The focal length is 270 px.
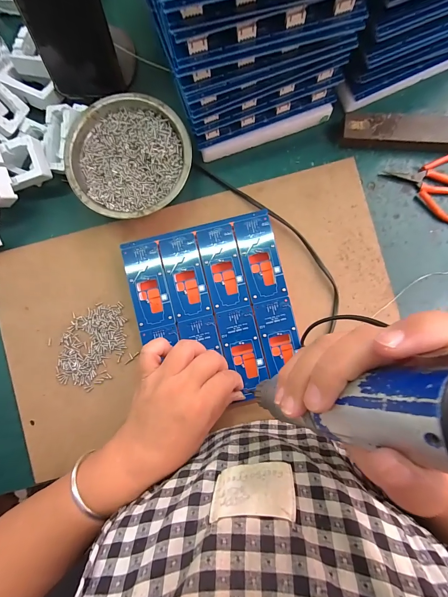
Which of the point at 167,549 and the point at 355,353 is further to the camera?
the point at 167,549

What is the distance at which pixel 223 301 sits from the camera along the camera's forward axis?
0.29 m

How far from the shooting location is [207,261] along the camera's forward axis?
0.30 meters

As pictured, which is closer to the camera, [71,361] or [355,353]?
[355,353]

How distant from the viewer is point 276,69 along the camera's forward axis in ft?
0.92

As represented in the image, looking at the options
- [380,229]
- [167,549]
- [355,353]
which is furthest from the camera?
[380,229]

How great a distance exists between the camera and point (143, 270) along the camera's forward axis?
299mm

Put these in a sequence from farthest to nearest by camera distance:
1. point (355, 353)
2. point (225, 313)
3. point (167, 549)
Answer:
point (225, 313) → point (167, 549) → point (355, 353)

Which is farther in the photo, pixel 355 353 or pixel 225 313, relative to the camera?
pixel 225 313

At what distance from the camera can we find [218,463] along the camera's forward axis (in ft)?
0.68

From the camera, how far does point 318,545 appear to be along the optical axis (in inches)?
5.88

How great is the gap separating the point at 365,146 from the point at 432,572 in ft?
1.25

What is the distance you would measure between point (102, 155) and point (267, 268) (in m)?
0.21

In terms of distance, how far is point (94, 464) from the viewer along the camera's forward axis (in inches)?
8.54

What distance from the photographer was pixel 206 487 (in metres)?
0.19

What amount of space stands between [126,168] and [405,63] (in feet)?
1.03

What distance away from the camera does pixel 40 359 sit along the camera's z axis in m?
0.30

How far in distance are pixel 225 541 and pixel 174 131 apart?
0.36m

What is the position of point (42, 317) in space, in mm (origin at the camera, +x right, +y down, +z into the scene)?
(-205, 25, 314)

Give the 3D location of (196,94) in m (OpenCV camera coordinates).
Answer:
(-0.024, -0.179, 0.273)

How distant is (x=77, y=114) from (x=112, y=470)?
0.35 metres

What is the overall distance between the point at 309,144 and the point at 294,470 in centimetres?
34.1

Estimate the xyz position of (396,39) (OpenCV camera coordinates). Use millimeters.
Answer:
(163, -238, 288)
